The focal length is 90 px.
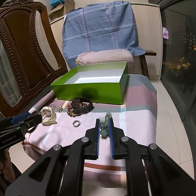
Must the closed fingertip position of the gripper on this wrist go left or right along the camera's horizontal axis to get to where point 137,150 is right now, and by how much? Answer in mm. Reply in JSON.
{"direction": "right", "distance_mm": 18}

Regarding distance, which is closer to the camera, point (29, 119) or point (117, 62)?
point (29, 119)

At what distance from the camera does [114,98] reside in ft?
0.861

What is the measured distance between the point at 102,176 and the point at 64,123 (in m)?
0.180

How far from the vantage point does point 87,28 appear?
904 millimetres

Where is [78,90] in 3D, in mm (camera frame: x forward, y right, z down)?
(294, -62, -23)

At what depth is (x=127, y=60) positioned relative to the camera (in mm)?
468

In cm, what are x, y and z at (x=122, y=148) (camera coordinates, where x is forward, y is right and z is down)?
(6.7, 1.9, 4.2)

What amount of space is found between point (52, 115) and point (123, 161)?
23.6 cm

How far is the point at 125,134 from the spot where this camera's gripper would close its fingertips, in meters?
0.088

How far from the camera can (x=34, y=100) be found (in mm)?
305

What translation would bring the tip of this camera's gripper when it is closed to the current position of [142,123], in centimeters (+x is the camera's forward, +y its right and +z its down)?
(6.9, 9.3, 2.4)

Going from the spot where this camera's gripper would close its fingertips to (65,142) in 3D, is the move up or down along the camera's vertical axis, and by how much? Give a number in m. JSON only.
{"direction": "down", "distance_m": 0.072}

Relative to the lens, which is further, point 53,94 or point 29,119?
point 53,94

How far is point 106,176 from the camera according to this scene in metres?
0.122

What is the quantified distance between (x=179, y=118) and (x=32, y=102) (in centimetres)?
105.2

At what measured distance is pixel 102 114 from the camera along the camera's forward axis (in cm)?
25.4

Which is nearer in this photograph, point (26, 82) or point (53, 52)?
point (26, 82)

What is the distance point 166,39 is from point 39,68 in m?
1.309

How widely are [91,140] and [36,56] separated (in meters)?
0.419

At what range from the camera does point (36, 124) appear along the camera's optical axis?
147 mm

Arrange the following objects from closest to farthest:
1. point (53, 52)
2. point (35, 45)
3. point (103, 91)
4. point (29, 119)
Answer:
point (29, 119), point (103, 91), point (35, 45), point (53, 52)

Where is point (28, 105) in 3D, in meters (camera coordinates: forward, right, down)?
(0.277, -0.264, 0.029)

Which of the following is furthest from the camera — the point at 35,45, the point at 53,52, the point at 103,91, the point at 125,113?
the point at 53,52

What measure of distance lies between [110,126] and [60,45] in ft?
4.769

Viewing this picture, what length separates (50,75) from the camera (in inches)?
15.23

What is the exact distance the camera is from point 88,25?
87.6cm
